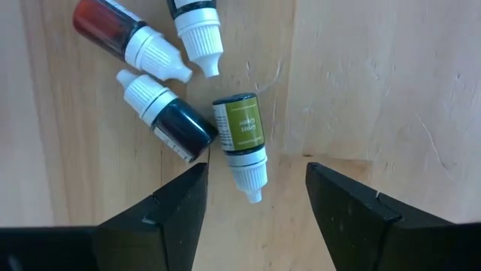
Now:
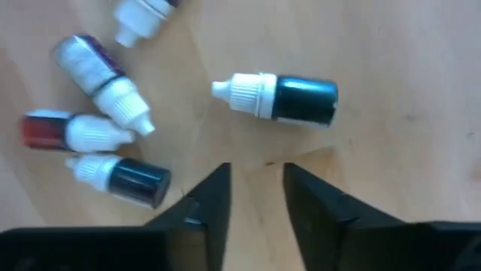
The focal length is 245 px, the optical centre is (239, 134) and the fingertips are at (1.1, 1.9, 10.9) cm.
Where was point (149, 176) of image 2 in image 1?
[203, 132]
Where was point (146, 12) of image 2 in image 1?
out of view
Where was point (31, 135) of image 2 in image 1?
[86, 18]
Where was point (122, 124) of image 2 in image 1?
[192, 56]
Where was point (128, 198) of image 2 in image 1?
[167, 140]
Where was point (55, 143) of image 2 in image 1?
[110, 44]
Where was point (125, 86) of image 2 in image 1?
[213, 17]
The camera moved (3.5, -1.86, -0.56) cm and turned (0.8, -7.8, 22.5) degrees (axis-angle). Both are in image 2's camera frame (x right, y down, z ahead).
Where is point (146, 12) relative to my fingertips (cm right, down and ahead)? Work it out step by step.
Same point in image 1: out of view, so can't triangulate
Estimated depth ≈ 9.2 cm
Right of the camera = (x - centre x) · depth / focal length = (146 - 239) · 9.2 / 245 = -3.5 cm
Down from the camera = (y - centre y) · depth / focal length = (12 - 134) · 9.2 / 245 = -4.6 cm
From the fingertips = (right, down, depth) - fingertips = (-3.5, -4.6, 9.2) - (1.1, 1.9, 10.9) = (-4.6, -6.5, -1.7) cm
Between the fingers? no
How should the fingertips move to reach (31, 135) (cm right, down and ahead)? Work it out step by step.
Same point in image 1: (86, 18)
Lens distortion: small
With the camera's turn undone = (86, 18) rotated by (-0.8, 7.8, -22.5) degrees = (100, 87)
Disparity in x = 100 - 31 = 69 px
Pixels from centre = 100 - 239 = -139 px
Depth = (focal length · move right - pixels from centre · move ahead) / disparity = (245 · 3.5 - (-139) · (-0.56)) / 69 = (857.5 - 77.84) / 69 = 779.66 / 69 = 11.3 cm
Right of the camera ≈ -9.8 cm
Down from the camera ≈ 0.1 cm
From the fingertips = (right, down, depth) - fingertips = (-9.8, 0.1, 11.3) - (1.1, 1.9, 10.9) = (-10.9, -1.8, 0.4) cm
Between the fingers? no
